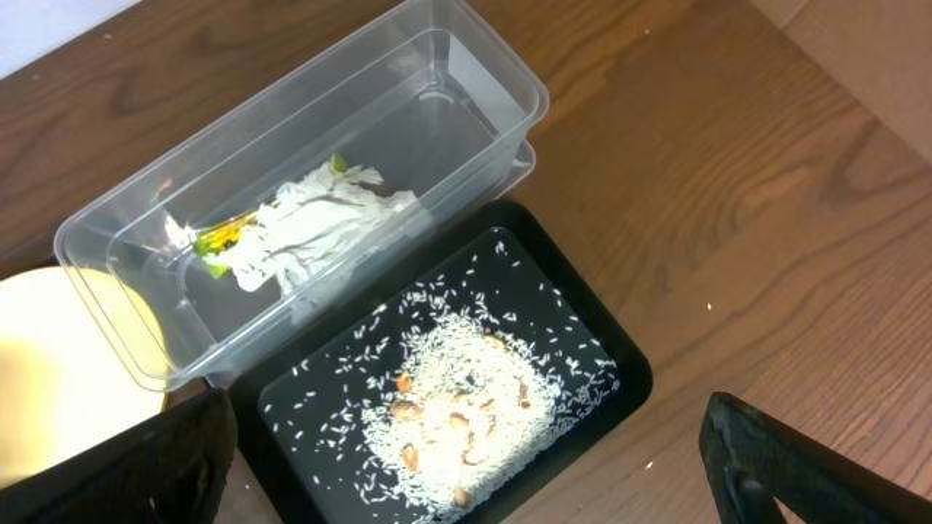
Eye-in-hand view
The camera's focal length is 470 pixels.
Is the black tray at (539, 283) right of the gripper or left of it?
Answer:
right
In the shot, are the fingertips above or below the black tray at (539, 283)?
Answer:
below
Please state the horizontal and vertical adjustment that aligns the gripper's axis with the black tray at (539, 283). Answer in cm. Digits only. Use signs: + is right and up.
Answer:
[6, -11]
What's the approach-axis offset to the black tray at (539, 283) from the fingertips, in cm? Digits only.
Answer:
28
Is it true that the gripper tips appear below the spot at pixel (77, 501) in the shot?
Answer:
no
